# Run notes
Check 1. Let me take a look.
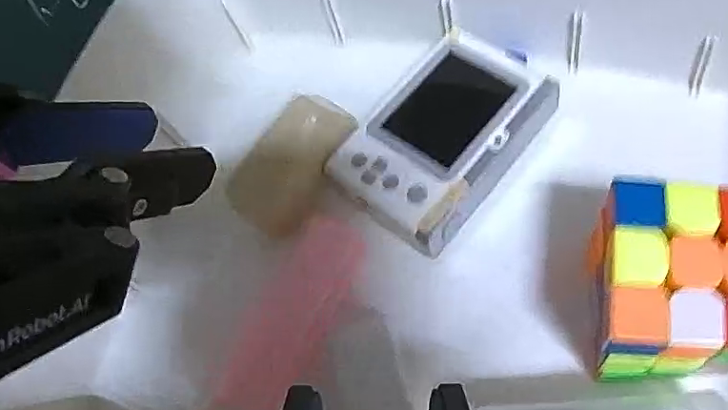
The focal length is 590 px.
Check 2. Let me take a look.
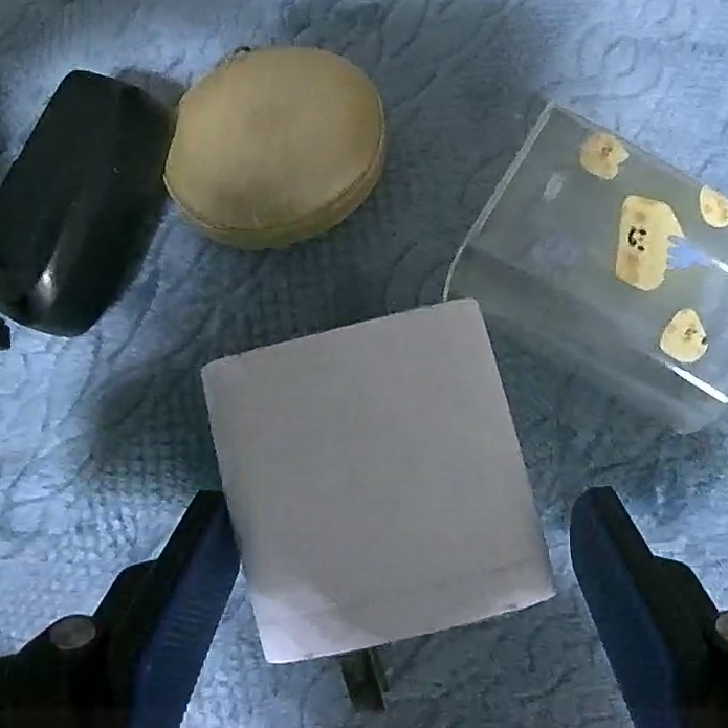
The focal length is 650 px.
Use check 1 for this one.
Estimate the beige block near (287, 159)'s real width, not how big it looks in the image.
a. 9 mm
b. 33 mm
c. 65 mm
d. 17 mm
b
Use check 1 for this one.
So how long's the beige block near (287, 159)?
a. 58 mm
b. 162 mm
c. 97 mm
a
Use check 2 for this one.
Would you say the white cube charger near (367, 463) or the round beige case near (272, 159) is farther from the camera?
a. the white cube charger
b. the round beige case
b
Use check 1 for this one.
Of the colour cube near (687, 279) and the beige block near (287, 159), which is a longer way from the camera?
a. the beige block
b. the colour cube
a
